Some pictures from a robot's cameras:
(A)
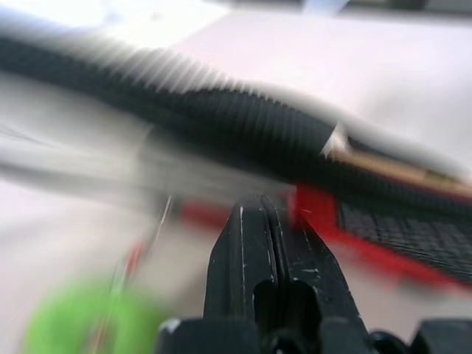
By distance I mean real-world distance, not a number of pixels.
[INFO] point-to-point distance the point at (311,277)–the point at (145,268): 15.6 cm
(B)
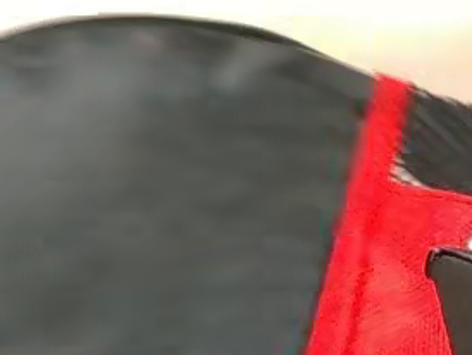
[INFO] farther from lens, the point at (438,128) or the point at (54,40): the point at (54,40)
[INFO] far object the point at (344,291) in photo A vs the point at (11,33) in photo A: the point at (11,33) in photo A
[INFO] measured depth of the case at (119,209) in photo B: 20.2 cm
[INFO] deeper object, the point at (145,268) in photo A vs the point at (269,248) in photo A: the point at (145,268) in photo A
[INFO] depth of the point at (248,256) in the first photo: 6.3 cm
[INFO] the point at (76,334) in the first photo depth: 16.2 cm
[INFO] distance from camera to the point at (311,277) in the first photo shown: 6.1 cm
